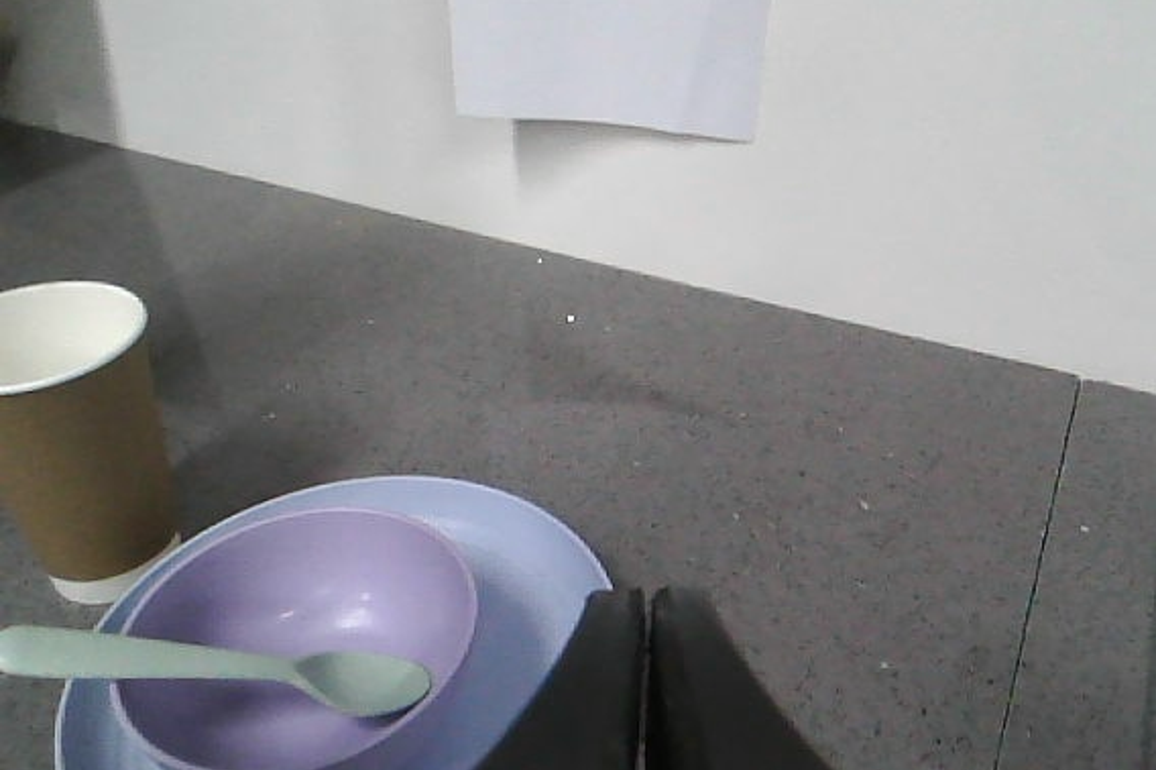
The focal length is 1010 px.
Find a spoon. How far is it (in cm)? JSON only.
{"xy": [359, 683], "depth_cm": 40.5}
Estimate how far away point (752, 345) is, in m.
0.669
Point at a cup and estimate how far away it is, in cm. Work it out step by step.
Pixel: (84, 453)
Edge pixels: (61, 283), (99, 604)
Span in the image = sqrt((99 - 61)^2 + (604 - 283)^2) = 323 px
True span ≈ 14.6 cm
Distance from the camera = focal length * true span / span in the image = 1010 * 14.6 / 323 = 45.7 cm
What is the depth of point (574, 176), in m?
0.729
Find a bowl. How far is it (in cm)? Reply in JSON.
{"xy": [292, 585], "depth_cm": 43.4}
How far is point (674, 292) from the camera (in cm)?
72.6
